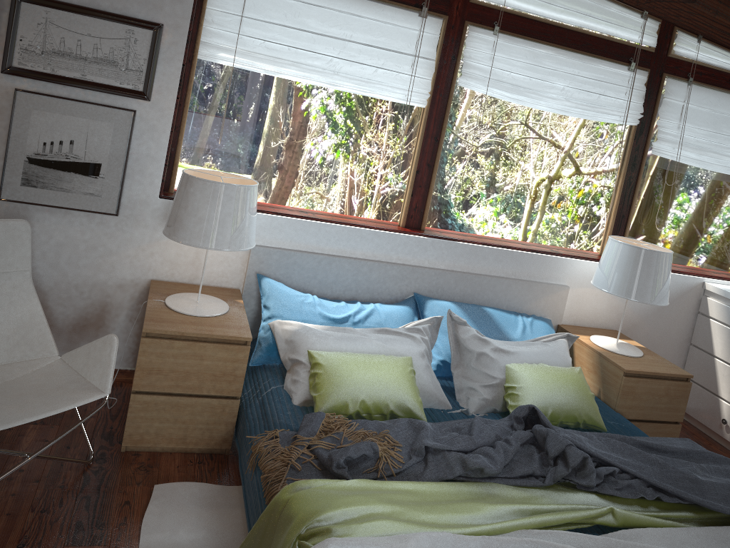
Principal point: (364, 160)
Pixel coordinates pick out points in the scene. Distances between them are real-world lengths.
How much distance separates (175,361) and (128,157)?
993mm

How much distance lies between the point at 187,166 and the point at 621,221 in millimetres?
2631

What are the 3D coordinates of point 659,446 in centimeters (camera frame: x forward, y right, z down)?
(245, 116, 112)

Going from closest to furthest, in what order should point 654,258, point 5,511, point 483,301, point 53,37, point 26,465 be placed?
1. point 5,511
2. point 26,465
3. point 53,37
4. point 654,258
5. point 483,301

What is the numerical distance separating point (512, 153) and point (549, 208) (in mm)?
426

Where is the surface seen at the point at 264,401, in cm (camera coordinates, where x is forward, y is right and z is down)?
(254, -41, 98)

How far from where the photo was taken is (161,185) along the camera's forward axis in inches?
118

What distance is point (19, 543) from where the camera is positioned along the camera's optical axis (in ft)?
6.26

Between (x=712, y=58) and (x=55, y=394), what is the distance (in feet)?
12.9

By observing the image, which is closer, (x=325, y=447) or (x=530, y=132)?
(x=325, y=447)

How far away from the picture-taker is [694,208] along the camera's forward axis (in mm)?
4036

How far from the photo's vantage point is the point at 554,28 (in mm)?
3581

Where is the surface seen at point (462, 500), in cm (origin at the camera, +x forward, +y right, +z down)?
(195, 31, 107)

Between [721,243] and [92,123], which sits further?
[721,243]

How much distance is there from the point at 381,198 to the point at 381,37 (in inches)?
34.3

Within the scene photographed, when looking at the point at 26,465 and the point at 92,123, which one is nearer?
the point at 26,465

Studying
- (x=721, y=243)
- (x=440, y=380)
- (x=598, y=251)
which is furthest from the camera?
(x=721, y=243)

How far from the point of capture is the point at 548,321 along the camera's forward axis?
352cm

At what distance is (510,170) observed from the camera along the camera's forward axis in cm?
363

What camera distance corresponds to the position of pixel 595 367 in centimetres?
329

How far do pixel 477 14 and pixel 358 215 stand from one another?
1.29m

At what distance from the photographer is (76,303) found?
293cm

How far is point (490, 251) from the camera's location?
350cm
